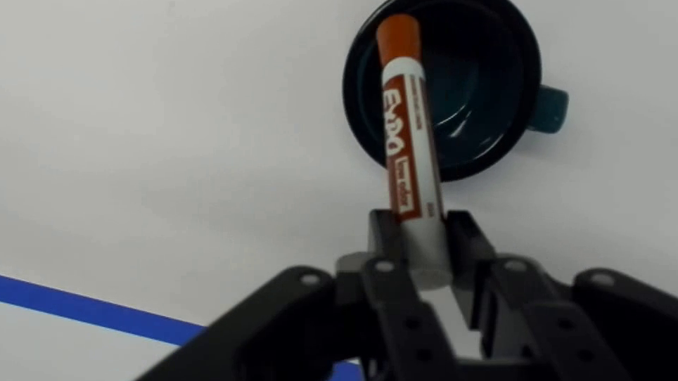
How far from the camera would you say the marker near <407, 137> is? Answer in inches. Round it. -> ~8 inches.
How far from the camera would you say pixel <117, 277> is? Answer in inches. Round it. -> ~16 inches.
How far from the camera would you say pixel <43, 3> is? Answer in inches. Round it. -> ~13 inches.
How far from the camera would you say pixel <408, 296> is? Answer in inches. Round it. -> ~4 inches.
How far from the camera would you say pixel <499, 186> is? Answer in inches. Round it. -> ~15 inches.
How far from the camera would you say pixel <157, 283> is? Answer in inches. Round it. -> ~16 inches.
